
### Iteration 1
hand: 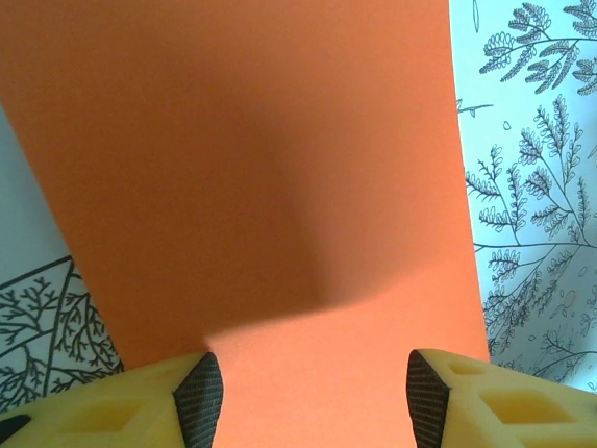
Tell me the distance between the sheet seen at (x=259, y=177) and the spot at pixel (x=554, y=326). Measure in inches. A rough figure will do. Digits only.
6

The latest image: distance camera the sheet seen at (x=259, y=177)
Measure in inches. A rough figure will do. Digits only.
3


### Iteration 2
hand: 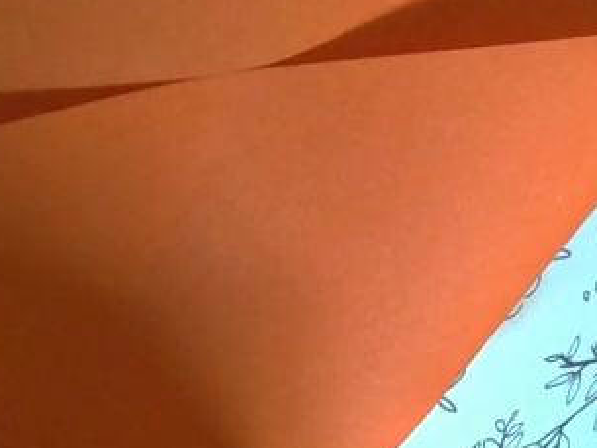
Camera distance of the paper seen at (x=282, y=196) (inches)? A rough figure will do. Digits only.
3

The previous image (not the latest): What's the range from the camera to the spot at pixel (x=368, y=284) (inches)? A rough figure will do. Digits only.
4


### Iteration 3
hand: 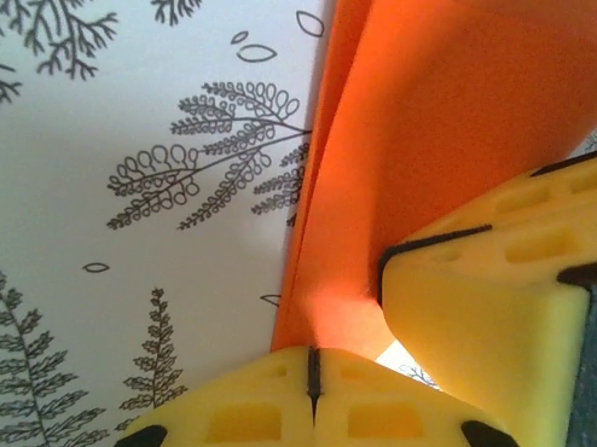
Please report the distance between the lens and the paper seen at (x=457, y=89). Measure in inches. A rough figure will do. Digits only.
4

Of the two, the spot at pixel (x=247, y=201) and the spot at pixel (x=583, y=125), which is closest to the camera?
spot at pixel (x=247, y=201)


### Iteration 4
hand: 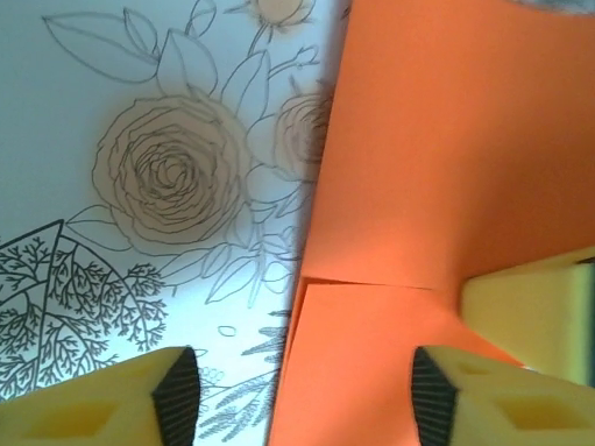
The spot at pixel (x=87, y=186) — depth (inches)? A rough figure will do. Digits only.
4

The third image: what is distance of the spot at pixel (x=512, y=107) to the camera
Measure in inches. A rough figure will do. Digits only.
4

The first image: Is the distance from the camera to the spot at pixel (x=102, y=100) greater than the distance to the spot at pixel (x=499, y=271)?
No.

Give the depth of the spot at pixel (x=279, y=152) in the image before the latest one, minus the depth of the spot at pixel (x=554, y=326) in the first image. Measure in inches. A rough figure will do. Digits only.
-4

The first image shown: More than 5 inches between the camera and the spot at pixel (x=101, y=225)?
No.

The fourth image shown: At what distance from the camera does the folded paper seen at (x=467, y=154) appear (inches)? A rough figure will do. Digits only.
6

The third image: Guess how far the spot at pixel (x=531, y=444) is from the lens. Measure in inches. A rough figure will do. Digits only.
3

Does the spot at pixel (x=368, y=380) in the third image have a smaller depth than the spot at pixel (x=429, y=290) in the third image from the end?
Yes.

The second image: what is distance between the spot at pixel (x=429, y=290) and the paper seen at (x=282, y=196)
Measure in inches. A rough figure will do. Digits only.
1

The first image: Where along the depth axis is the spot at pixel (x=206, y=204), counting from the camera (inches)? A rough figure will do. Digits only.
3

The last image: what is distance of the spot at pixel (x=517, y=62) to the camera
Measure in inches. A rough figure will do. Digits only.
6

